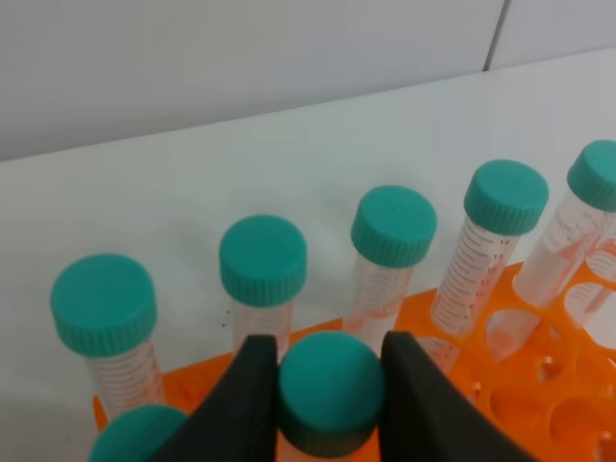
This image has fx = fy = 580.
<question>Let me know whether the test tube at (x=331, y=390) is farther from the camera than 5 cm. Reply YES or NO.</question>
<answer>YES.</answer>
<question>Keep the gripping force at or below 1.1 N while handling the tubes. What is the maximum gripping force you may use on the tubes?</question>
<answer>The maximum gripping force is 1.1 N.</answer>
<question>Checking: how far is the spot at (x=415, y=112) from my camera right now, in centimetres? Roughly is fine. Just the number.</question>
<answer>38</answer>
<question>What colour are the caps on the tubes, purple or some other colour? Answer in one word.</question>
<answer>Teal.</answer>
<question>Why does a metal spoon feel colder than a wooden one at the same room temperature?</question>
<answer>Metal conducts heat away from your skin faster than wood does.</answer>
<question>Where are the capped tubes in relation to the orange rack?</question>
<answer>The capped tubes are standing in the orange rack.</answer>
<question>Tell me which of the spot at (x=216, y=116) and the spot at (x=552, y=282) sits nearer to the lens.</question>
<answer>spot at (x=552, y=282)</answer>
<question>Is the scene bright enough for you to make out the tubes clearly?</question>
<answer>Yes, the scene is lit well enough to make out the tubes clearly.</answer>
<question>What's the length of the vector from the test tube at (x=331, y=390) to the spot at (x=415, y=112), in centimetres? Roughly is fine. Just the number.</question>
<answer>30</answer>
